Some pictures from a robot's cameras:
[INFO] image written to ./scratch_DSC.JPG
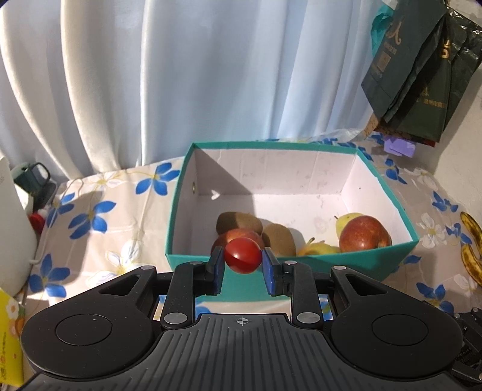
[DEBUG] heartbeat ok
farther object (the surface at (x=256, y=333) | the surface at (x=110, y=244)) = the surface at (x=110, y=244)
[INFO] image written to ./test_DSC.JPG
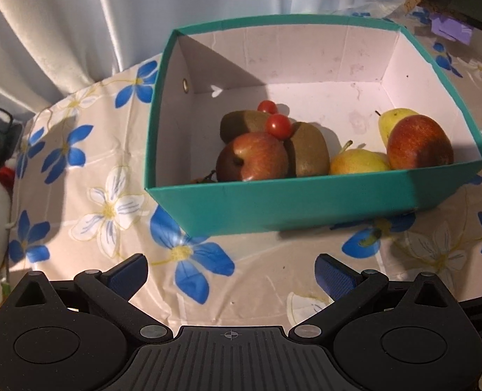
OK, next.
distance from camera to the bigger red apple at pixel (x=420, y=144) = 6.8 in
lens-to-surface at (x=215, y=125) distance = 12.2 in
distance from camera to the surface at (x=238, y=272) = 9.3 in
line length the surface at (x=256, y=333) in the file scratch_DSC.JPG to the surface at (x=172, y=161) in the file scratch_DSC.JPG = 18.5 in
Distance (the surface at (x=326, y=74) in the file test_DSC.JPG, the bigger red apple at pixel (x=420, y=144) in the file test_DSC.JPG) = 7.5 in
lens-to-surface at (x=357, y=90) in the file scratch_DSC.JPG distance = 20.8 in
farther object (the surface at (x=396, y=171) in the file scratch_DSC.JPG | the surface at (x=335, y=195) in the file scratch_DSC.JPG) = the surface at (x=396, y=171) in the file scratch_DSC.JPG
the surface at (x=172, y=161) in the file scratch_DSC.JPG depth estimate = 19.0 in
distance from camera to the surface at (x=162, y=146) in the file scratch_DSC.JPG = 18.1 in
